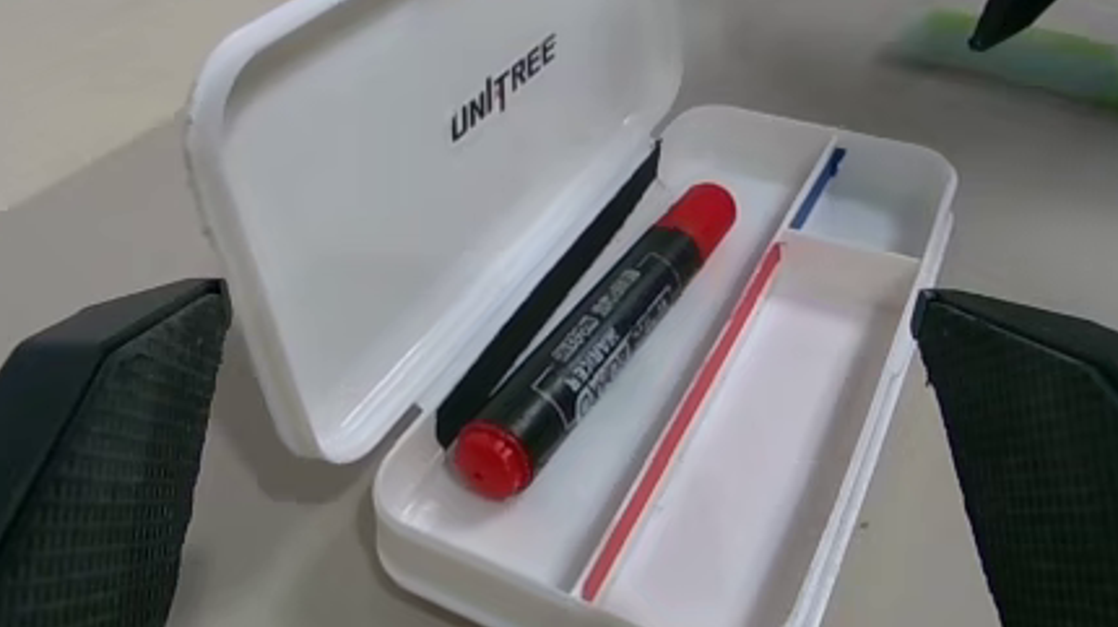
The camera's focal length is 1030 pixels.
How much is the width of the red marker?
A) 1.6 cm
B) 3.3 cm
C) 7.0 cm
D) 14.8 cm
A) 1.6 cm
